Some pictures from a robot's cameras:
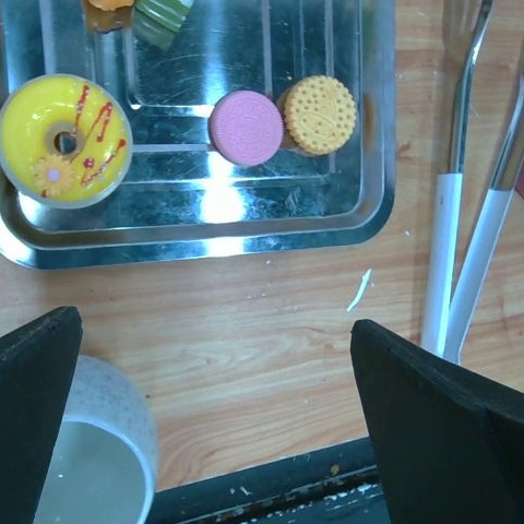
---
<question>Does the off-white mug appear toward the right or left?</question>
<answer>Left.</answer>
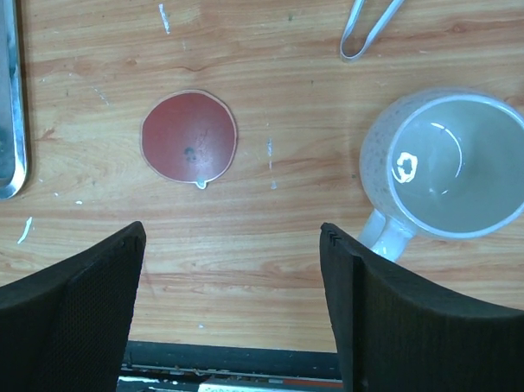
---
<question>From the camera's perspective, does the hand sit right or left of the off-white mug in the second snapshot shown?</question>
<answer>Left.</answer>
